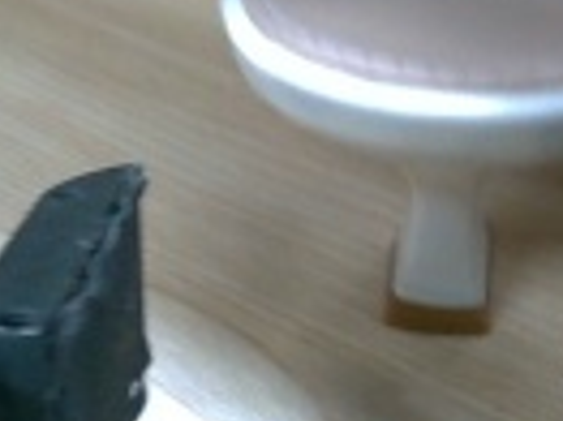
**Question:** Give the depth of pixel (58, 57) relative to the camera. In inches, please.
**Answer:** 7.6 in.

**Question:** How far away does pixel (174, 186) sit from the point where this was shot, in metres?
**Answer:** 0.168 m.

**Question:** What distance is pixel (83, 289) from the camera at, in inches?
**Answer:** 3.1 in.

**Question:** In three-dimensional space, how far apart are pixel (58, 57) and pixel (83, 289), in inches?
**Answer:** 4.9 in.

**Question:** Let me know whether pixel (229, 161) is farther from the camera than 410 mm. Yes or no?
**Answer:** No.

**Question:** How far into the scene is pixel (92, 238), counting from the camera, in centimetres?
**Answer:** 8.5 cm.

